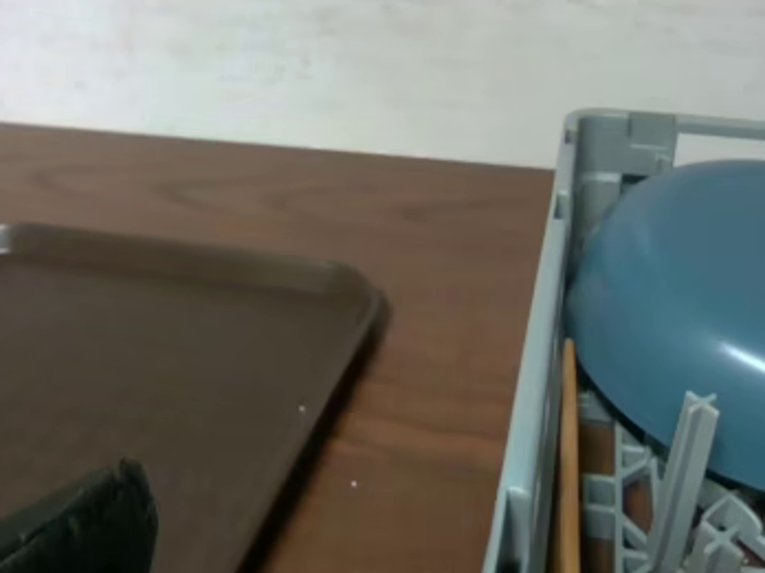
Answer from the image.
How far the fingers are from the brown serving tray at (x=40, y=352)? Reply in plain English.
From the fingertips, the distance to the brown serving tray comes to 37.2 cm.
